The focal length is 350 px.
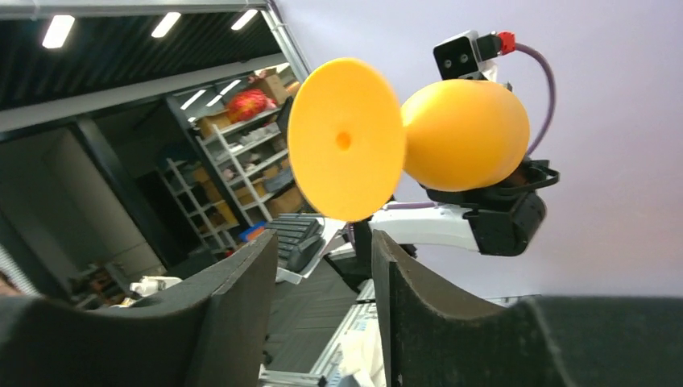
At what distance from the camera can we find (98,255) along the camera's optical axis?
3899 millimetres

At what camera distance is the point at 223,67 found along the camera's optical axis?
490.2 cm

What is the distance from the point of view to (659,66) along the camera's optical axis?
1.798 ft

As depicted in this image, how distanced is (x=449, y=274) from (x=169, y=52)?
4069 millimetres

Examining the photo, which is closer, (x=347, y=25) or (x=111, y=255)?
(x=347, y=25)

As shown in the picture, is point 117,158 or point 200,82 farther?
point 200,82

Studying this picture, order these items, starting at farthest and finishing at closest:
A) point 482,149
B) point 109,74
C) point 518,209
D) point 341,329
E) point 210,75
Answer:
point 210,75
point 109,74
point 341,329
point 518,209
point 482,149

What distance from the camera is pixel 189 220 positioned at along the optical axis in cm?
469.7

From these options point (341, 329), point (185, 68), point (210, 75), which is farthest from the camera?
point (210, 75)

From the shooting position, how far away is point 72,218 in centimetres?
381.9

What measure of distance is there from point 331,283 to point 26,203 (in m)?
3.259

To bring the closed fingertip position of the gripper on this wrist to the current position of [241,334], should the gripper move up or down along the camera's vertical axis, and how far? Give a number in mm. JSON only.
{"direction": "down", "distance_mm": 20}

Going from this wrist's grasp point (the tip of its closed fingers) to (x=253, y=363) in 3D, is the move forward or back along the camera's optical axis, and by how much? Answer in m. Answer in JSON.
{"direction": "back", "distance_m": 0.042}

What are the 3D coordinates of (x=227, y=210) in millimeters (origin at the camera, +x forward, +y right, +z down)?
(4830, -1547, 260)

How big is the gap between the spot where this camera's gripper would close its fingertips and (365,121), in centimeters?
5.4

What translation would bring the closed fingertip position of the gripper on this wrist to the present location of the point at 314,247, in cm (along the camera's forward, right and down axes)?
(62.8, -4.7, 10.7)

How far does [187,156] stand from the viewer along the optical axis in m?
4.632

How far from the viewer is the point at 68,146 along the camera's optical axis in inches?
145.96

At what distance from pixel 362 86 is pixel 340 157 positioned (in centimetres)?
3.5

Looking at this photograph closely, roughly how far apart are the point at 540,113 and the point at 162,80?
4.578 meters

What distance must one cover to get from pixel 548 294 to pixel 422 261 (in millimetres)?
302

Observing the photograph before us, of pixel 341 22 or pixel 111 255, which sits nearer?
pixel 341 22

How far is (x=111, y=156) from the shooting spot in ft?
12.349

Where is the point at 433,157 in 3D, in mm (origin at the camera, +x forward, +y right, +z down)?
(234, 65, -23)

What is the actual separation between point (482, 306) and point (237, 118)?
491.0cm

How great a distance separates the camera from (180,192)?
15.286 feet

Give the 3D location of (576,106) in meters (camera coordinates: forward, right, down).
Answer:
(0.623, 0.433, -0.154)
